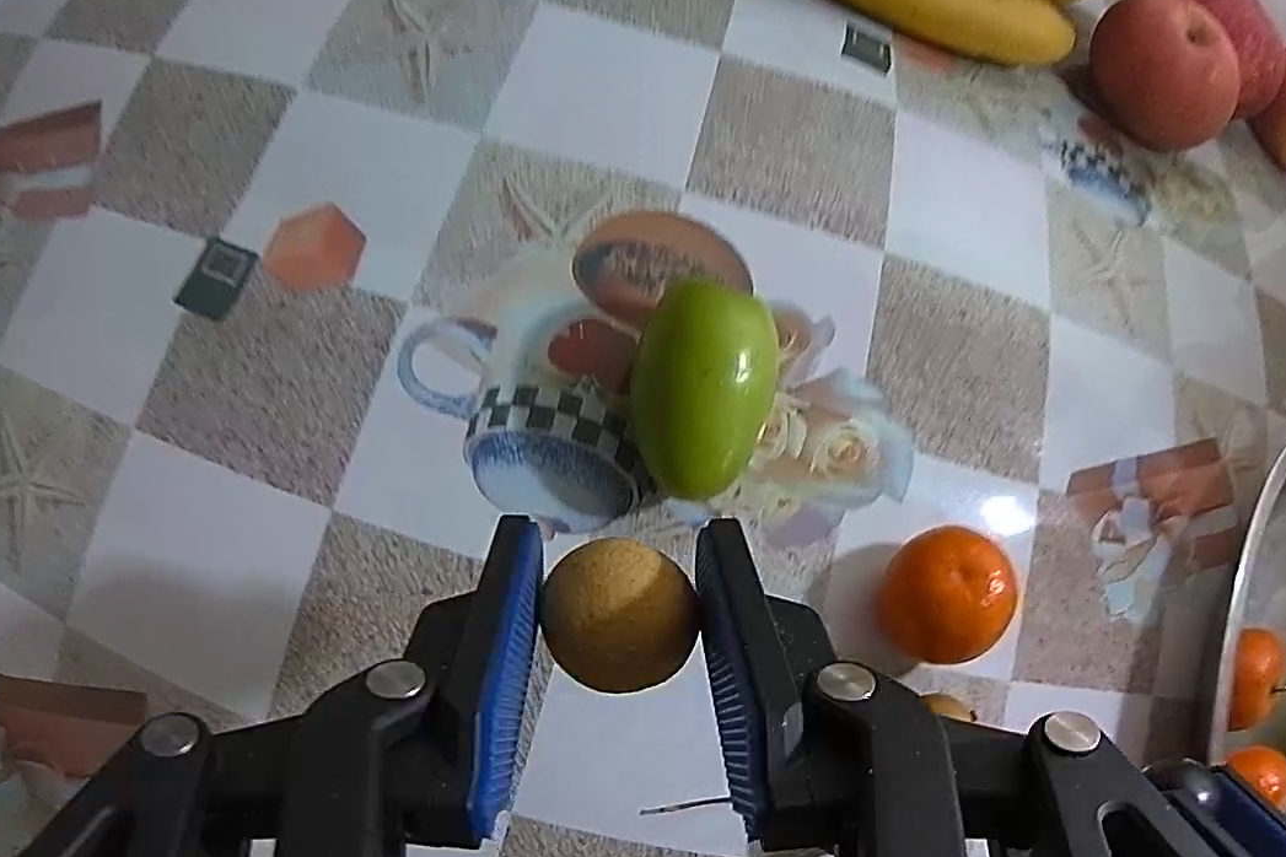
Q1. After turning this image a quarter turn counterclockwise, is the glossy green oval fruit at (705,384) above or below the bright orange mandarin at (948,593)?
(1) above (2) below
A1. (2)

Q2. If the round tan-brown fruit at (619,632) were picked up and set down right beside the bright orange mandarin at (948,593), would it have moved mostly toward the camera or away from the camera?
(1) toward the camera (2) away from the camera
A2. (2)

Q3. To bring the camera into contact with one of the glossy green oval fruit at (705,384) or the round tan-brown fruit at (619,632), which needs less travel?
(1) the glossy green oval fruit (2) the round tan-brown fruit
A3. (2)

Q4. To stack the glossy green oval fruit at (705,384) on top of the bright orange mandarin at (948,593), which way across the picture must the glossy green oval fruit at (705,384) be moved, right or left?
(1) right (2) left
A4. (1)

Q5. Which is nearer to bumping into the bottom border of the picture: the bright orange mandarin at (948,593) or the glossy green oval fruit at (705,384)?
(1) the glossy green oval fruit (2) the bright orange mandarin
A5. (2)

